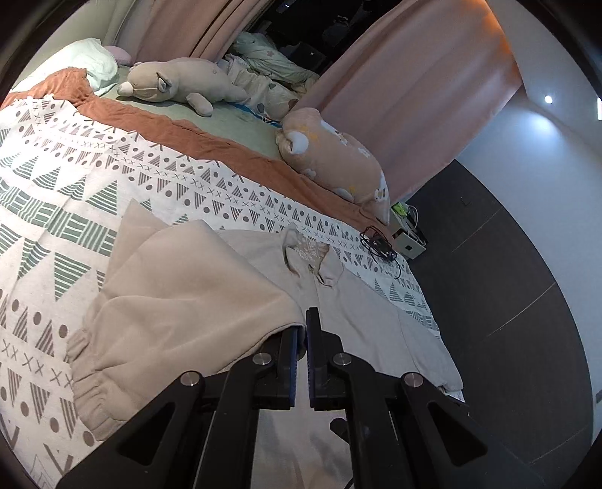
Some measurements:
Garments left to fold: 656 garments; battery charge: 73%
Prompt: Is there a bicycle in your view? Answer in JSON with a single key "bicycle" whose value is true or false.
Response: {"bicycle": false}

Prompt: Depth to the plush animal at [176, 82], please. (Unit: mm) Leave out the unit.
Response: 568

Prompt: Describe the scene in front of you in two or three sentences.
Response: A beige garment is spread out on a bed covered with a white, green and grey patterned cloth, with my black gripper just above it. Behind it are a rust-coloured strip of fabric, a plush toy, a plump cushion and some rumpled bedding. Pinkish curtains hang at the back, and there is a dark panelled surface on the right.

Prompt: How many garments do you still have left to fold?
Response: 656 garments

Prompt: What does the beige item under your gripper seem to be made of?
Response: Woven fabric

Prompt: Find the depth of the peach pillow at [334, 158]. (Unit: mm) Leave out the unit.
Response: 849

